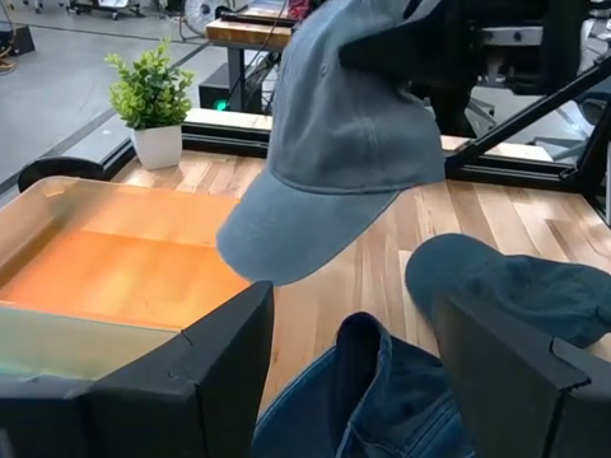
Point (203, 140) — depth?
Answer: It's roughly 0.693 m from the lens.
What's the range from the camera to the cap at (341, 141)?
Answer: Somewhere near 0.262 m.
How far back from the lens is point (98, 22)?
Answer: Estimated at 5.314 m.
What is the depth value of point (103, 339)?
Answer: Estimated at 0.320 m.
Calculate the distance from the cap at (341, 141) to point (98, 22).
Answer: I get 6.242 m.
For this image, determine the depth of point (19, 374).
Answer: Somewhere near 0.342 m.
